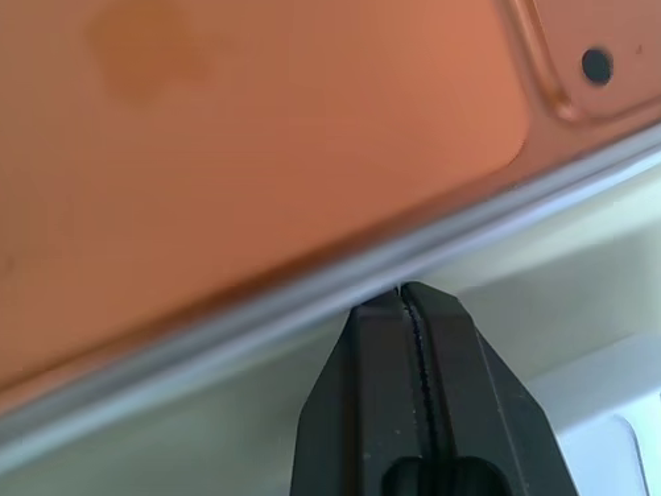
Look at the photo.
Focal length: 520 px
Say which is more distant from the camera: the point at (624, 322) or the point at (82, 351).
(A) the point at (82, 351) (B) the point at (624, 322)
(B) the point at (624, 322)
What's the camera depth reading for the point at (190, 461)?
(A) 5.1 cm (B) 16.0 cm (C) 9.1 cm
(C) 9.1 cm
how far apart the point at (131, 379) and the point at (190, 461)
2.1 cm.
